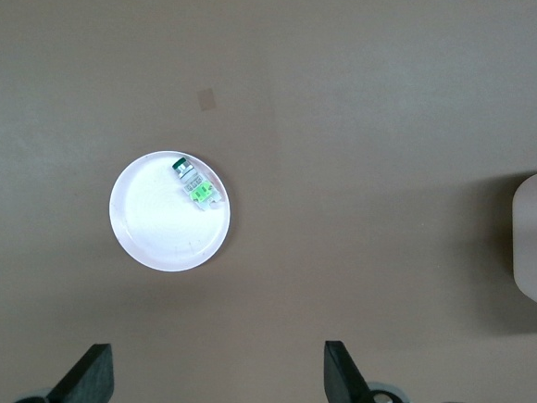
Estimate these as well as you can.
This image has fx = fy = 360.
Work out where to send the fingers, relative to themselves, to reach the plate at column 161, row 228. left 11.9 centimetres / up 0.5 centimetres / forward 40.2 centimetres
